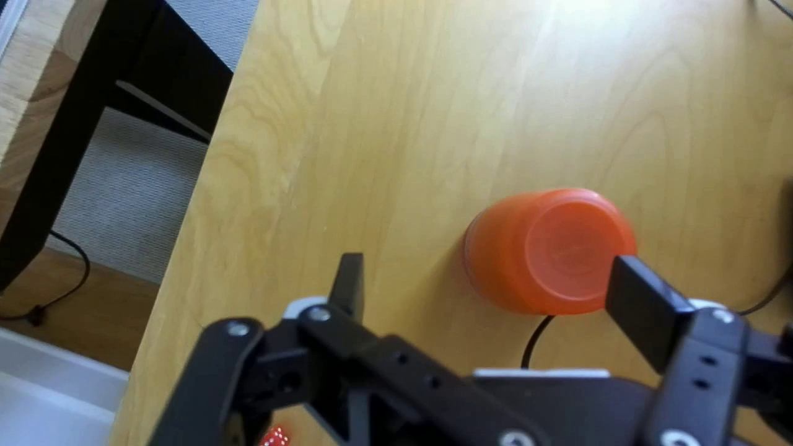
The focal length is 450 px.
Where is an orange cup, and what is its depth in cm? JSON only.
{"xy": [546, 239], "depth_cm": 19.3}
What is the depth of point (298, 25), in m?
0.330
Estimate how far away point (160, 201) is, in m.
1.115
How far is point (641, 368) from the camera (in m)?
0.304
